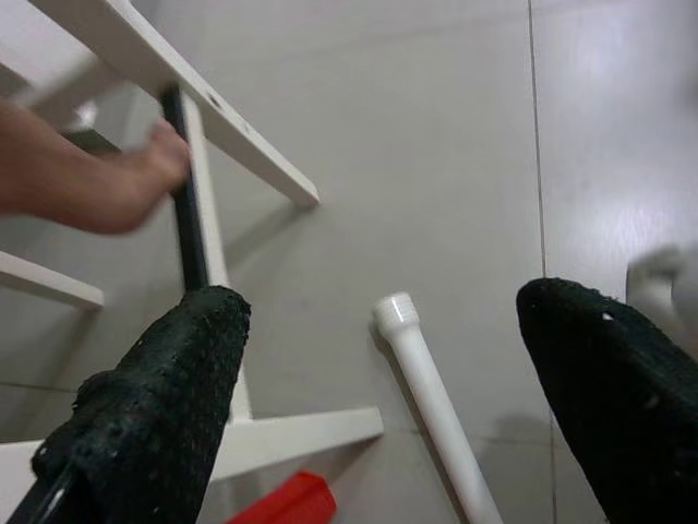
- more distant: the spot at pixel (344, 44) or the spot at pixel (481, 380): The spot at pixel (344, 44).
- depth gap the white tube at (430, 399) vs the spot at pixel (179, 481): 17.6 inches.
- farther from viewpoint the spot at pixel (611, 26) vs the spot at pixel (453, 420): The spot at pixel (611, 26).
- camera range to the spot at pixel (187, 503): 2.7 inches.
